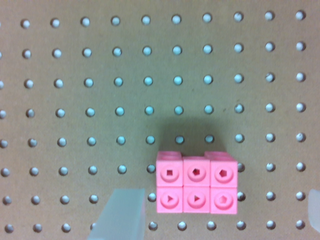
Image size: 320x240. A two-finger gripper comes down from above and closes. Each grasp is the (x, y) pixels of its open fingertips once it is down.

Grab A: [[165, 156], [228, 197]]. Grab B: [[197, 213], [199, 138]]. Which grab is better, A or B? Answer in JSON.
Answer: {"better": "B", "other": "too_narrow"}

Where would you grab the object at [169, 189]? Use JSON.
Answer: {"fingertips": [[143, 177], [245, 175]]}

